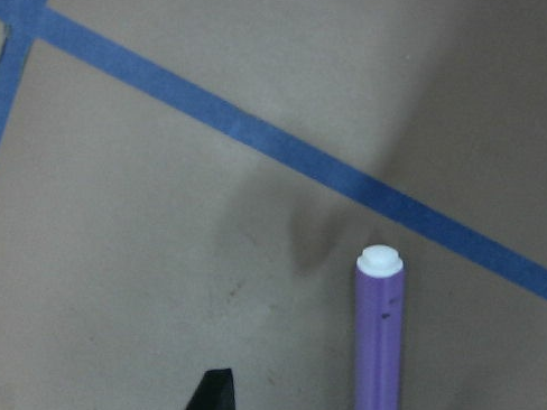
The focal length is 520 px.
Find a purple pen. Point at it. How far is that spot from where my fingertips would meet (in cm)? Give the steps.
Where the fingertips would meet: at (389, 377), depth ≈ 16.0 cm
Purple pen: at (380, 267), depth ≈ 16.9 cm
Ahead = object depth - fingertip depth = 16.9 - 16.0 = 0.9 cm
Right of the fingertips ≈ -0.2 cm
Down from the fingertips ≈ -3.3 cm
Distance = sqrt(ahead^2 + right^2 + down^2) = sqrt(0.9^2 + (-0.2)^2 + (-3.3)^2) = 3.4 cm
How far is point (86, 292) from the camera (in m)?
0.19
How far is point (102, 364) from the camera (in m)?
0.20
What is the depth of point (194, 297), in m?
0.19
